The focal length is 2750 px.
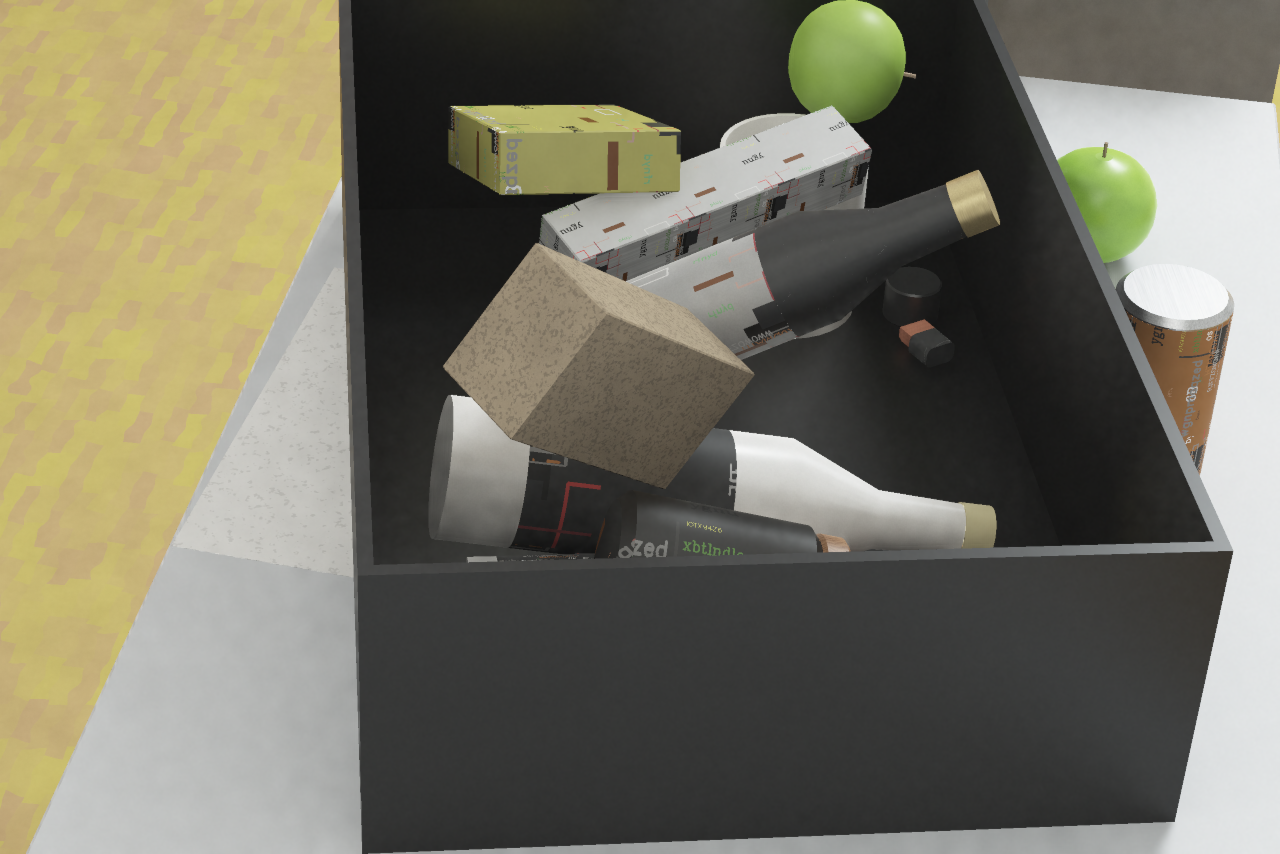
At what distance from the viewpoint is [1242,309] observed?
5.736 feet

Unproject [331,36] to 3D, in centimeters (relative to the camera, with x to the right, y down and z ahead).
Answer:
(-41.4, -52.4, 368.5)

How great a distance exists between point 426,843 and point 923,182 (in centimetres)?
69.0

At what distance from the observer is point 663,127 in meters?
1.564

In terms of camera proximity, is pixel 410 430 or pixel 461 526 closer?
pixel 461 526

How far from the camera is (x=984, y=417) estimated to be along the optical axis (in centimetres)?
163.1

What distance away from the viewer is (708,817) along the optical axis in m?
1.323

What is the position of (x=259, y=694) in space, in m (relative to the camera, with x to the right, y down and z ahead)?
(-0.195, 0.137, 1.404)

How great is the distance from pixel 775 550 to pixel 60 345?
6.123 feet

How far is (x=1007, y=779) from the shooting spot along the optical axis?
4.361 feet

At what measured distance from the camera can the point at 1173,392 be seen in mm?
1531

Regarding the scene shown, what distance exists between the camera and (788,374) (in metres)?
1.659

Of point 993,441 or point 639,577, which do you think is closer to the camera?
point 639,577

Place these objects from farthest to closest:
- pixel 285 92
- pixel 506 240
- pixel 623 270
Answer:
pixel 285 92, pixel 506 240, pixel 623 270

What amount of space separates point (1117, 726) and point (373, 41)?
0.686 meters

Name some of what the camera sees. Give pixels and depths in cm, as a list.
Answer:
- plug (927, 343): 166.8 cm

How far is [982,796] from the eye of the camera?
1334 millimetres

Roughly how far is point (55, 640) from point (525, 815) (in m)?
1.428
